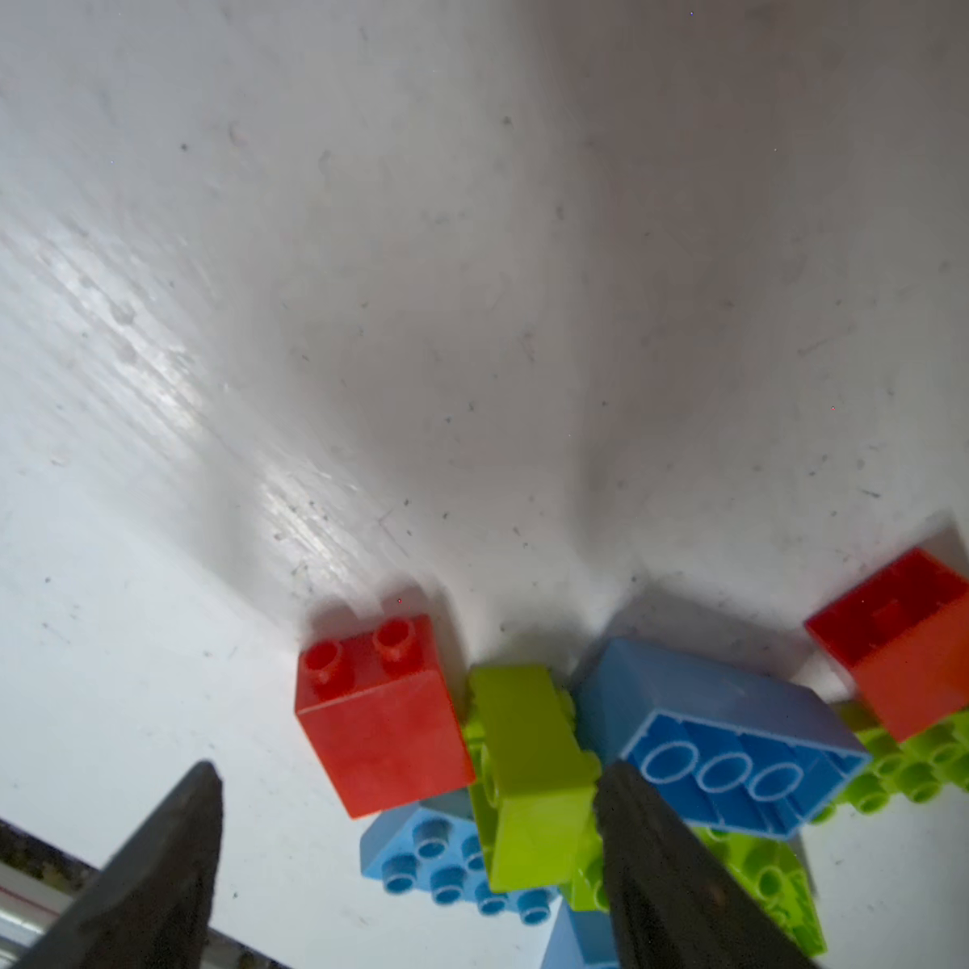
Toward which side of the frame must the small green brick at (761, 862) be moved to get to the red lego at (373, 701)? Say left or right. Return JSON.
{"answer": "left"}
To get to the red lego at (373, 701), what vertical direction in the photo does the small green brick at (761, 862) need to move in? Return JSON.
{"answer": "up"}
